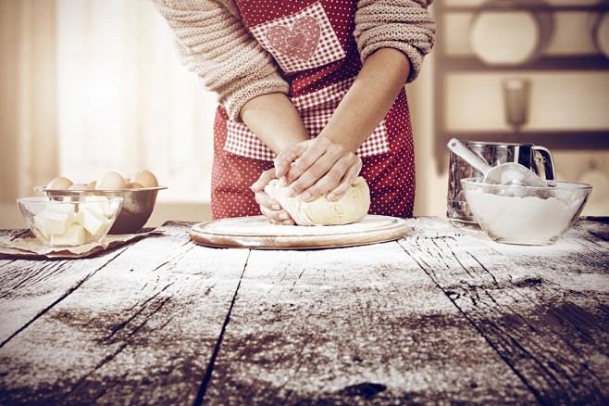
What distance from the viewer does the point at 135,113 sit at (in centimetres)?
389

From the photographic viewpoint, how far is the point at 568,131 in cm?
332

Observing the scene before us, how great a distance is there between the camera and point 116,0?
3.83 metres

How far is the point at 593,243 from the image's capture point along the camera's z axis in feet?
3.34

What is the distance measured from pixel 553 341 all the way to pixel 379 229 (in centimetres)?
57

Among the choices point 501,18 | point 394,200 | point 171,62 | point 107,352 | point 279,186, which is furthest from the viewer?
point 171,62

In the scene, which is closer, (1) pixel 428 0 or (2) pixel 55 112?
(1) pixel 428 0

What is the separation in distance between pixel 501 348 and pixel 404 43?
40.8 inches

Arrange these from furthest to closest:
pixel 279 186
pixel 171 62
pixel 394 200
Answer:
1. pixel 171 62
2. pixel 394 200
3. pixel 279 186

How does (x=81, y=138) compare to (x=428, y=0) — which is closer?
(x=428, y=0)

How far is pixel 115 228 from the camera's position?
1177mm

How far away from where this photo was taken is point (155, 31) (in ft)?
12.6

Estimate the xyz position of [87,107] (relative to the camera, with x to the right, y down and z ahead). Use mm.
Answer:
(-1495, -653, 3969)

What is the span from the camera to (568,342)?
19.2 inches

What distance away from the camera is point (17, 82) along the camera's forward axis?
4.01 metres

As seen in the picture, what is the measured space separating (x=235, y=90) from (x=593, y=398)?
117 centimetres

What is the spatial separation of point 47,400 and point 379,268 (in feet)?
1.65

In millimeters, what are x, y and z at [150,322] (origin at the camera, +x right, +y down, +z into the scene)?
(-149, 115, 557)

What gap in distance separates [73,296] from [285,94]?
3.16 feet

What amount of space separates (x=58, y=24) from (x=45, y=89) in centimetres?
45

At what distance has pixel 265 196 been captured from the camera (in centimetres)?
127

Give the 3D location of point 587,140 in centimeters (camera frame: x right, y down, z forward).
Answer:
(163, -36, 331)

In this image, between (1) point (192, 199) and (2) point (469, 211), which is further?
(1) point (192, 199)
